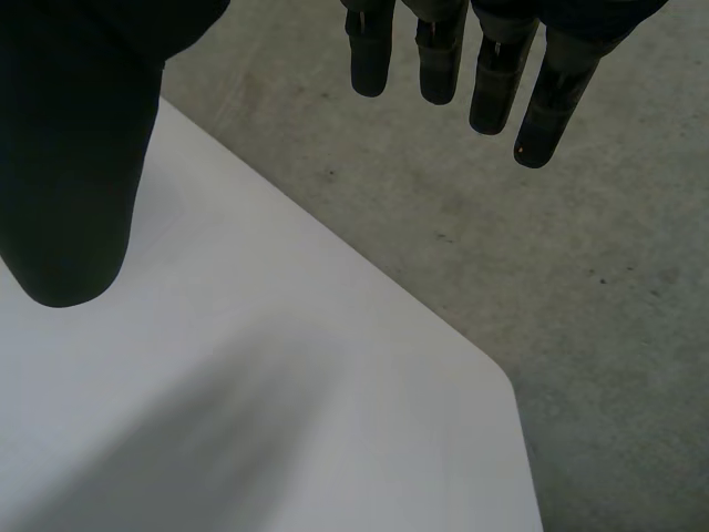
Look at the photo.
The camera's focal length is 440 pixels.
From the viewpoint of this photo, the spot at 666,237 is 62.0 centimetres away.
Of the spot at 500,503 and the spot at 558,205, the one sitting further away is the spot at 558,205.
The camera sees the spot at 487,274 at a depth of 69.6 centimetres.
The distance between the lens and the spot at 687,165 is 58.7 centimetres.
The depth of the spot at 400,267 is 72.6 centimetres.
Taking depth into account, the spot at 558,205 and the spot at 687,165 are 16.7 centimetres apart.
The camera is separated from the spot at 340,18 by 63.4 centimetres.
